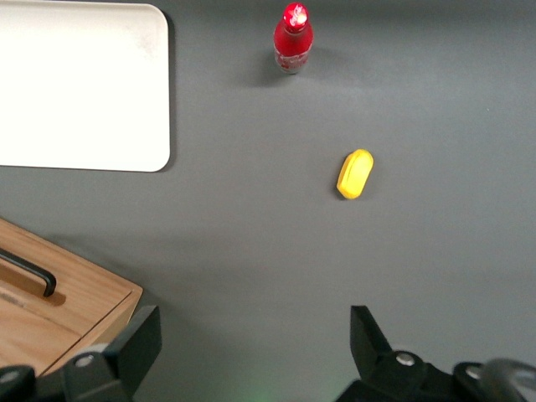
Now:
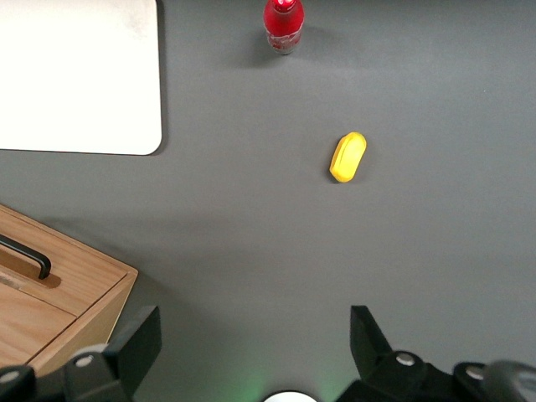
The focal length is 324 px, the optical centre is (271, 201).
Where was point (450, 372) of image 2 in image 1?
on the gripper
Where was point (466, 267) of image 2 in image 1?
[475, 284]
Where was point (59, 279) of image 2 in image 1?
[64, 297]
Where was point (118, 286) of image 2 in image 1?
[123, 304]
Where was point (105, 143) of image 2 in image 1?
[113, 160]
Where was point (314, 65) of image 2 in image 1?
[321, 84]
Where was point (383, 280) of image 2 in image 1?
[391, 297]
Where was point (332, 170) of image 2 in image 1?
[339, 187]
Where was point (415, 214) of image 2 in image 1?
[422, 231]
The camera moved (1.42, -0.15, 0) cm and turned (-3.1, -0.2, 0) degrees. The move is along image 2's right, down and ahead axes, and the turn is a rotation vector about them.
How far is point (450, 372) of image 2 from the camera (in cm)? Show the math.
Same point in image 1: it moves with the camera, so can't triangulate
Depth ~ 64.5 cm
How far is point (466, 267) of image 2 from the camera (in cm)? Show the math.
Same point in image 1: (475, 284)
Lens distortion: small
With the camera's turn undone = (475, 284) rotated by (3.1, 0.2, 0) degrees = (474, 266)
Parallax in x = 474 - 466 = 8 px, too small to triangulate
Depth ~ 59.2 cm
